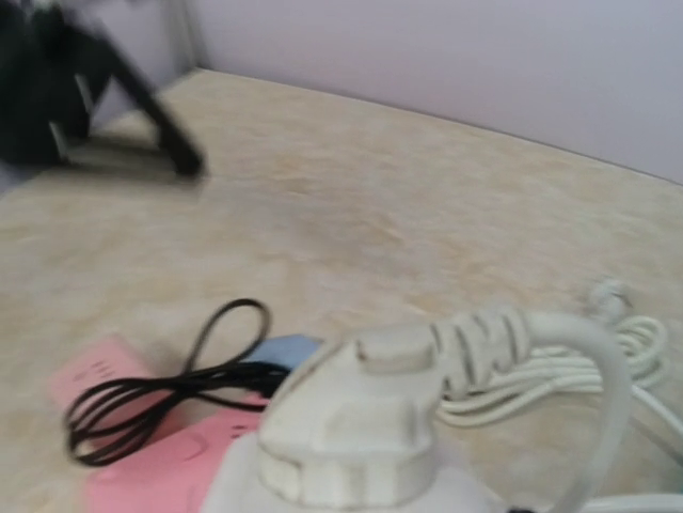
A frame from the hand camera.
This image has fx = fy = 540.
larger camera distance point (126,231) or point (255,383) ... point (126,231)
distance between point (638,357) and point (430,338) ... 31.3 cm
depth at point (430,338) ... 9.6 cm
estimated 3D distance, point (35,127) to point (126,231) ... 35.7 cm
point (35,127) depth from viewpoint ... 18.7 cm
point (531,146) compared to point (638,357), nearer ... point (638,357)
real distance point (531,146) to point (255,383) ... 41.3 cm
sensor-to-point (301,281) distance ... 45.4 cm
